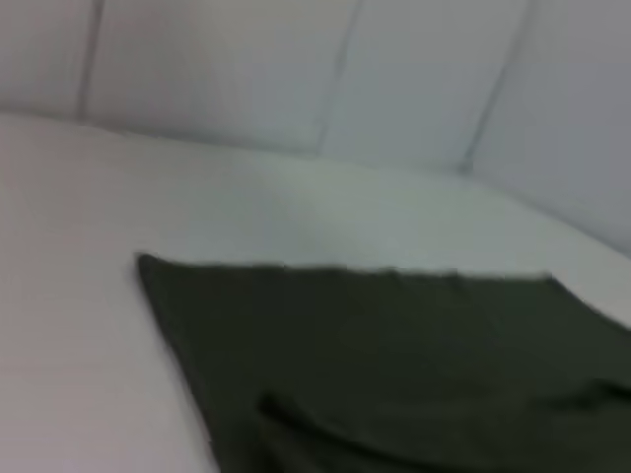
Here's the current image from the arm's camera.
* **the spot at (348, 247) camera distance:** 72.1 centimeters.
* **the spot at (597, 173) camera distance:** 105.2 centimeters.
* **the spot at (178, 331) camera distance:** 44.8 centimeters.
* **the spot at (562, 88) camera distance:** 111.5 centimeters.
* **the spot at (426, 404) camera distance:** 44.5 centimeters.
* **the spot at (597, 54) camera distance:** 106.0 centimeters.
